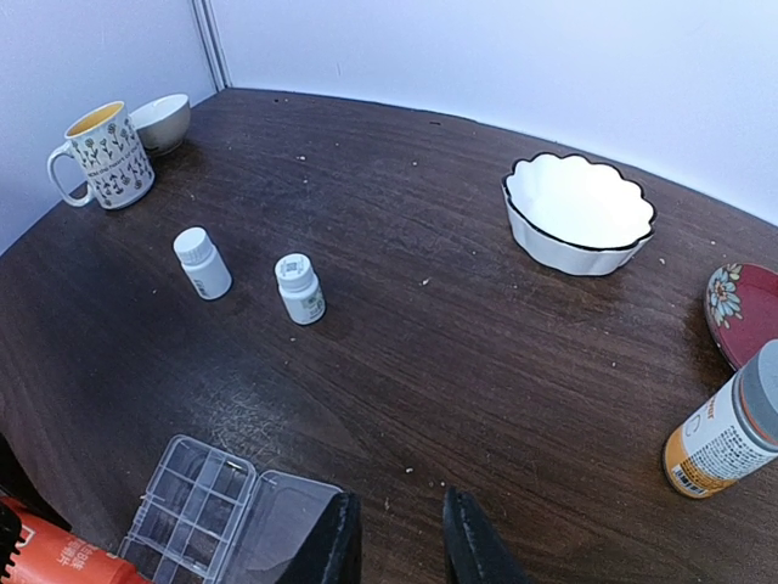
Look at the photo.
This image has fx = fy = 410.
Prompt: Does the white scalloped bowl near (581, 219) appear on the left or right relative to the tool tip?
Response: Right.

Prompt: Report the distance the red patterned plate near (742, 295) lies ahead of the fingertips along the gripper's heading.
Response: 7.8 inches.

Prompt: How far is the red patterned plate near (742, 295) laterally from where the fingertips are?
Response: 12.4 inches to the right.

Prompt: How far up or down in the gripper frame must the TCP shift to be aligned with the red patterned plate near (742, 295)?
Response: 1.3 inches down.

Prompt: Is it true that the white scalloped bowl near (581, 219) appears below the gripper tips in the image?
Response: No.

